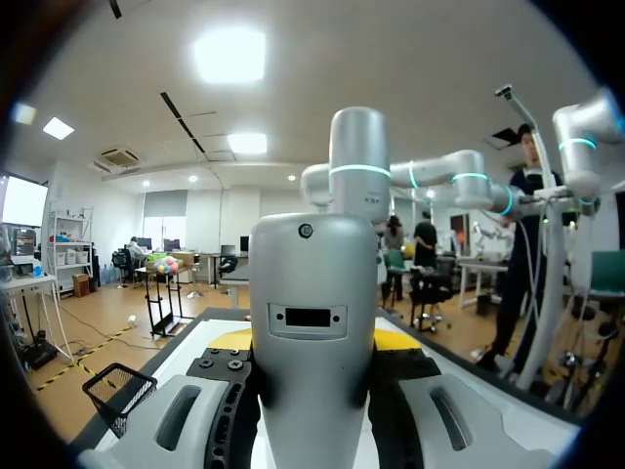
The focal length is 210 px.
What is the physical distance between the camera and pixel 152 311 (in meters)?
2.047

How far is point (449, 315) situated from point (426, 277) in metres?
1.087

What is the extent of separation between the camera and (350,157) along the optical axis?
10.89 inches

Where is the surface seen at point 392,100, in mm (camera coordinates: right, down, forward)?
(855, -1624, 1849)

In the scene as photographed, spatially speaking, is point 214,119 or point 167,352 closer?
point 167,352

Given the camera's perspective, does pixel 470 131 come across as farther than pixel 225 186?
No

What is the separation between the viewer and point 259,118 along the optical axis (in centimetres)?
229.9

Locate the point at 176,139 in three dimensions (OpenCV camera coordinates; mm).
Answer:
(-2192, -1597, 2368)

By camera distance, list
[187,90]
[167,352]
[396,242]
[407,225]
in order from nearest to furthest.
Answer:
[167,352] < [187,90] < [396,242] < [407,225]

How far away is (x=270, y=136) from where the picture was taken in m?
2.816

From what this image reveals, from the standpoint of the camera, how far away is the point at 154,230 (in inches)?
165.37

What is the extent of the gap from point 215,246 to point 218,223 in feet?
1.868

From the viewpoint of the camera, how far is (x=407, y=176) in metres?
0.619

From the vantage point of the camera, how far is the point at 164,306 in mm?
2292

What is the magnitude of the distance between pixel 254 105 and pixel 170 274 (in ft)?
6.802

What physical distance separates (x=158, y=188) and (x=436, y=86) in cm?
607.6

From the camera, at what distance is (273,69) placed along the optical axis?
142.2 cm
